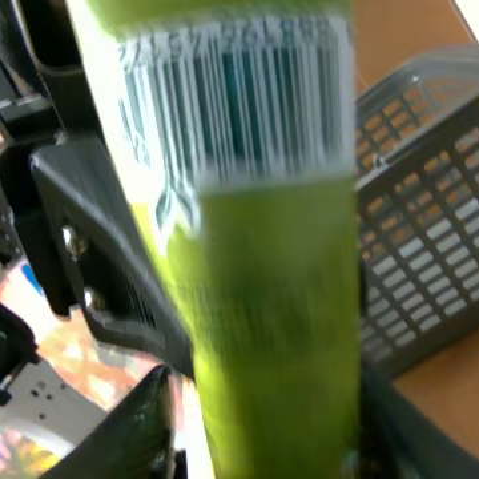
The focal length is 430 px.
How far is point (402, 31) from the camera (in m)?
0.89
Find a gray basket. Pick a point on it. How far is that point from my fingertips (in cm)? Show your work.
Where the fingertips would meet: at (249, 396), depth ≈ 9.5 cm
Gray basket: at (457, 220), depth ≈ 47.4 cm
Ahead = object depth − fingertip depth = 47.4 − 9.5 = 37.9 cm
Right of the fingertips ≈ 22.8 cm
Down from the fingertips ≈ -5.4 cm
Distance = √(ahead² + right² + down²) = √(37.9² + 22.8² + (-5.4)²) = 44.6 cm
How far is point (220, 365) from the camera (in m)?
0.07
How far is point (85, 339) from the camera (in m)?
1.07
